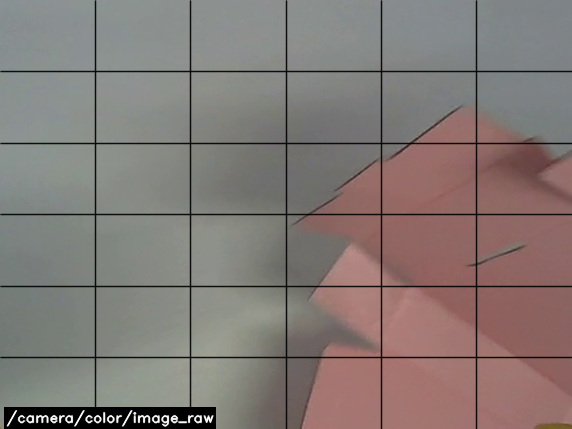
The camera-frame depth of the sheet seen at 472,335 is thirty-two centimetres.
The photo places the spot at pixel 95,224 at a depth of twenty-eight centimetres.
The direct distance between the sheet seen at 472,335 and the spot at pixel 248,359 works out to fourteen centimetres.
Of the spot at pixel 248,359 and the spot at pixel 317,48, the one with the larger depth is the spot at pixel 317,48.
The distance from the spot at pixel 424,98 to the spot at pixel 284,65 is thirteen centimetres.
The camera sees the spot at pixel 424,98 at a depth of forty-five centimetres.
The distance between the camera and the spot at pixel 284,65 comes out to forty centimetres.
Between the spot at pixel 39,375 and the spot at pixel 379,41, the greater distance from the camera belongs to the spot at pixel 379,41.
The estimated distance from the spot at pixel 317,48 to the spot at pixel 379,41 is seven centimetres.
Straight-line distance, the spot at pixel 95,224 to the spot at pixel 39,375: nine centimetres.
